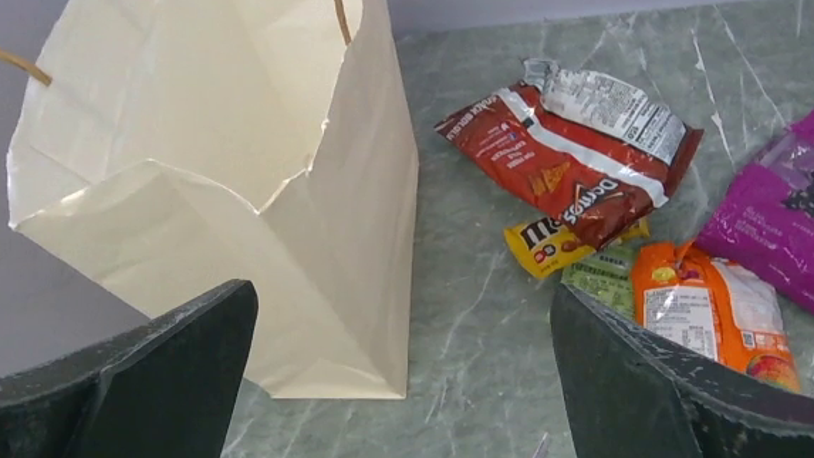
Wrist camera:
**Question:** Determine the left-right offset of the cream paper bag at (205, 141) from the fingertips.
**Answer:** left: 16.2 cm

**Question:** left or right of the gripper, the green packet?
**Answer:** right

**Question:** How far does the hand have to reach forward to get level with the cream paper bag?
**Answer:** approx. 22.3 cm

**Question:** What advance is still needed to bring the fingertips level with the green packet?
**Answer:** approx. 20.4 cm

